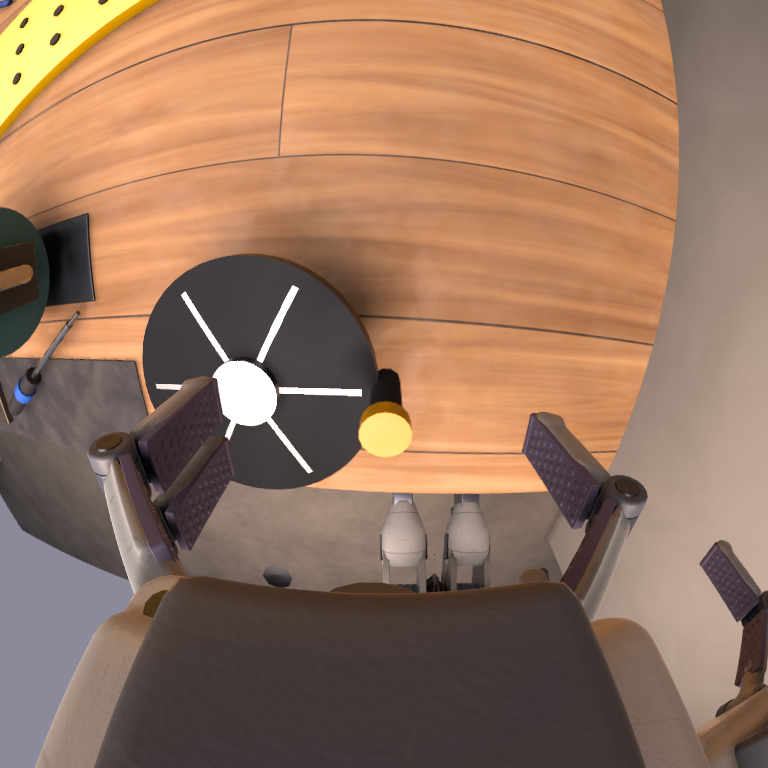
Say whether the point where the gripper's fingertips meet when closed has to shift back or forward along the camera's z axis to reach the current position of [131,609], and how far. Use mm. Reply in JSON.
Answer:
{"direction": "back", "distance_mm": 97}

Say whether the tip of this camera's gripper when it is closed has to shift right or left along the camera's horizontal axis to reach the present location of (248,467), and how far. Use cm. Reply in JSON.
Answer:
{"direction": "left", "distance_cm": 10.3}

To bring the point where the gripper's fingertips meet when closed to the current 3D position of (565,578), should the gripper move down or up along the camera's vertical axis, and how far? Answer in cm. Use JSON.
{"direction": "down", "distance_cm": 2.2}

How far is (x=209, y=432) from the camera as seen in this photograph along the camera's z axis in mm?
115

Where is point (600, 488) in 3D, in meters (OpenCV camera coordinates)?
(0.067, 0.032, 0.090)

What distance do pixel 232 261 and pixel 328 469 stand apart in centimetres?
16.0

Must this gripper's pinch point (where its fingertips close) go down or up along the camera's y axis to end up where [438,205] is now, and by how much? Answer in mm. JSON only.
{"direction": "up", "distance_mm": 165}

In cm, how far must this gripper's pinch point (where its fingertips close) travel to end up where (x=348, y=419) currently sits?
10.5

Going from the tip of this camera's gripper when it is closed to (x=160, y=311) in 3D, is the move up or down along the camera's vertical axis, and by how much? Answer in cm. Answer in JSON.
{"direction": "up", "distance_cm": 6.8}

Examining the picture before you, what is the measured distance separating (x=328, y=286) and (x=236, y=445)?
0.139 metres

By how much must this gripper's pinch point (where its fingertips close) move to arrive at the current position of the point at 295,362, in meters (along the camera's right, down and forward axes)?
(-0.053, -0.032, 0.086)

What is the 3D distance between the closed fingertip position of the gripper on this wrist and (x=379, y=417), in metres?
0.044

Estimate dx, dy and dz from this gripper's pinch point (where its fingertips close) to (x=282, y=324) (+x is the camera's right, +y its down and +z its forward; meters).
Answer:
(-0.060, -0.055, 0.075)

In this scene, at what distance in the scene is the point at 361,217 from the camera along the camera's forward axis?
0.264 metres

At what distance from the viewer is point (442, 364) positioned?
318 millimetres

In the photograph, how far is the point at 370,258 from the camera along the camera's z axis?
0.913ft

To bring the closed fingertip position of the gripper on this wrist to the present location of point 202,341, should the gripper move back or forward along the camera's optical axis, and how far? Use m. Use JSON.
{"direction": "forward", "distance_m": 0.080}

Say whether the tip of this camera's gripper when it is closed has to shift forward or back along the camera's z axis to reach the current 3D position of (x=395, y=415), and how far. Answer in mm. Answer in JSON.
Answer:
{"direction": "forward", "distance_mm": 44}

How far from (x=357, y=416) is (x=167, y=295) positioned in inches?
6.11

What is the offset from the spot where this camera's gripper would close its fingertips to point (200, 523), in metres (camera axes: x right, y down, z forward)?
(-0.061, 0.030, -0.028)
